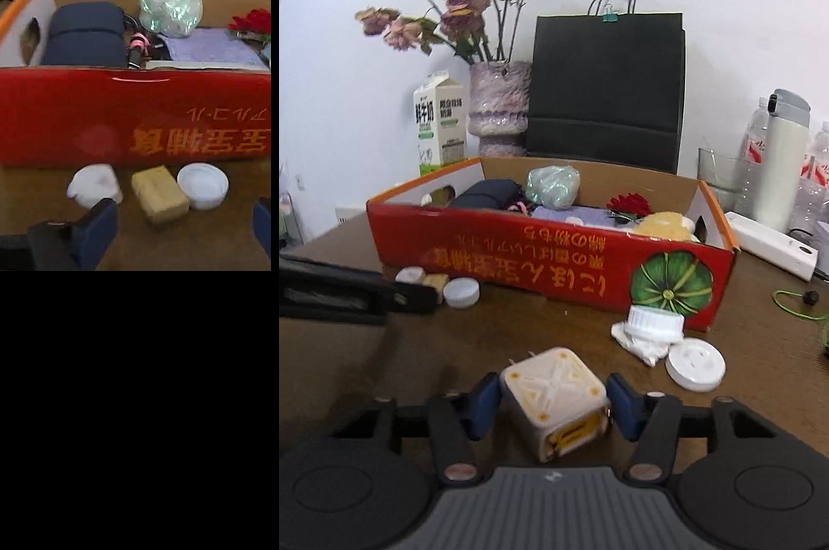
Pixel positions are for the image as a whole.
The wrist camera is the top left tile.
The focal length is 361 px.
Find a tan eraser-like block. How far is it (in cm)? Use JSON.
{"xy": [159, 193], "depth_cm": 19.1}
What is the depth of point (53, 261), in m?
0.08
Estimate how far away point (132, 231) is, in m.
0.18
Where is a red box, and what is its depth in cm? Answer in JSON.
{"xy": [213, 117], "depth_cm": 20.2}
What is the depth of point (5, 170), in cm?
20.3
